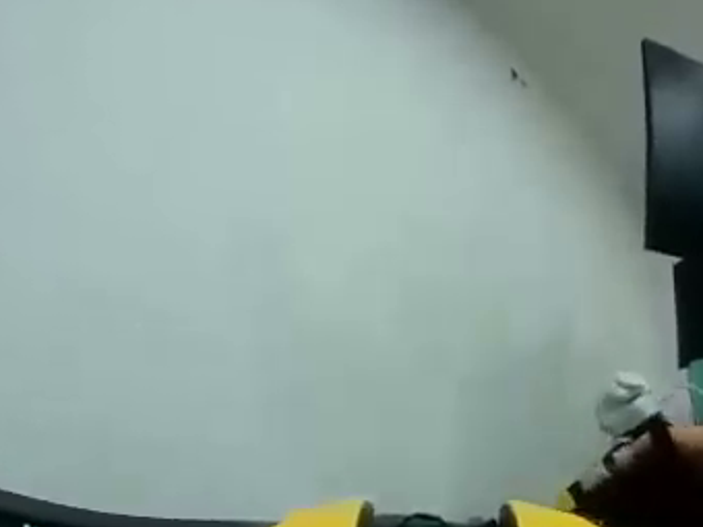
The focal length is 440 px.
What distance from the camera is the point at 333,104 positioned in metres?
0.93

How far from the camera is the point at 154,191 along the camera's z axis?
0.64 meters

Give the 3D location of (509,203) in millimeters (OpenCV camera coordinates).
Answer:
(473, -189, 1259)

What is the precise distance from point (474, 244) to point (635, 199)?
1.72m

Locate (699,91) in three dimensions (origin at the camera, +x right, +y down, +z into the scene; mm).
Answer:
(577, -327, 539)

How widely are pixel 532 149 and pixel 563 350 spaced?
73.0 cm

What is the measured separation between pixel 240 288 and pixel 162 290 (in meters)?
0.13

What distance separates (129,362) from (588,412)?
1.36m

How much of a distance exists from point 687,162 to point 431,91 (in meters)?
0.79

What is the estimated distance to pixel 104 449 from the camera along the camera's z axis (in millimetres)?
497

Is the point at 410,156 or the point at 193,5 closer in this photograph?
the point at 193,5

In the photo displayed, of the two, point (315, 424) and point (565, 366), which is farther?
point (565, 366)

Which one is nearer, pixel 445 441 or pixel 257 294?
pixel 257 294

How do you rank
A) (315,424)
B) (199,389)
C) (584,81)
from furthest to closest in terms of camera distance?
(584,81)
(315,424)
(199,389)

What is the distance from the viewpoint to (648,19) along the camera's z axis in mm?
1305

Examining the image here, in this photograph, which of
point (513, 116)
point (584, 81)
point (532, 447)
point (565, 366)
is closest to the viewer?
point (532, 447)

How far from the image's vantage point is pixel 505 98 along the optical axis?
1.44 m

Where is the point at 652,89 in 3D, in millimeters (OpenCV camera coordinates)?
(452, -294, 532)

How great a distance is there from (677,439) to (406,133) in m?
0.91

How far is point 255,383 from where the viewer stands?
66.9 cm

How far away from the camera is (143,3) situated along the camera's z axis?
0.67m

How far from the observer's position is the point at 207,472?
1.890ft

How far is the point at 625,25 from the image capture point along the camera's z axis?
1379 mm
